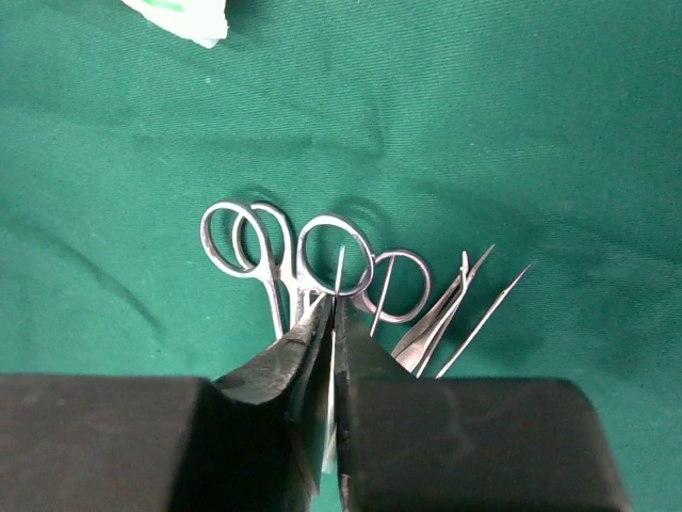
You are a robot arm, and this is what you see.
> What's the camera's distance to the thin steel shaft at pixel (339, 267)?
A: 5.9 in
B: 20.4 in
C: 11.0 in
A
> distance from camera to the surface at (389, 209)?
A: 5.3 in
B: 24.3 in
C: 11.4 in
D: 52.1 in
A
> Give the depth of the surface at (363, 182) relative to the camera.
A: 1.8 in
B: 3.1 in
C: 5.3 in
C
